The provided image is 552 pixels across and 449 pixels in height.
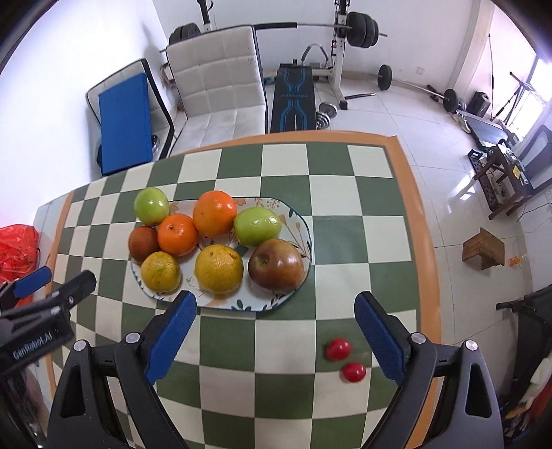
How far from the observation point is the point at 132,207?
354mm

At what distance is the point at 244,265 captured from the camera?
11.17 inches

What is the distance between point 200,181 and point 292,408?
393mm

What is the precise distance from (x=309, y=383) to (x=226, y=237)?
238mm

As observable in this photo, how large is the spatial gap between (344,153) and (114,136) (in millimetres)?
984

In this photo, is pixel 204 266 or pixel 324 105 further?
pixel 324 105

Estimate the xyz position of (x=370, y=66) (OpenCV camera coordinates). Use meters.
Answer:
(0.963, -1.681, 1.461)

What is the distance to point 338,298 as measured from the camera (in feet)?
0.884

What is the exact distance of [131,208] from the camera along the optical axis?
0.354 m

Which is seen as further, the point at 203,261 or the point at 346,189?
the point at 346,189

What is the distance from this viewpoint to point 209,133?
2.715 feet

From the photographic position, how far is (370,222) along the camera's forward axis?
305 mm

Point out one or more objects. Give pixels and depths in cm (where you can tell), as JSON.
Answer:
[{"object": "wooden stool", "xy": [483, 250]}, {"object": "oval patterned plate", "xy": [301, 220], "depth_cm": 28.4}]

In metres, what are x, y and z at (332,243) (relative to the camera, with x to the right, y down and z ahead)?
(0.084, 0.013, 0.298)

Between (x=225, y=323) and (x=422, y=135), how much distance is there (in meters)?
1.899

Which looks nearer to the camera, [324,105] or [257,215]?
[257,215]

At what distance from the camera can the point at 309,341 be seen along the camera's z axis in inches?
9.91

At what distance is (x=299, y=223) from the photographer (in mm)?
283
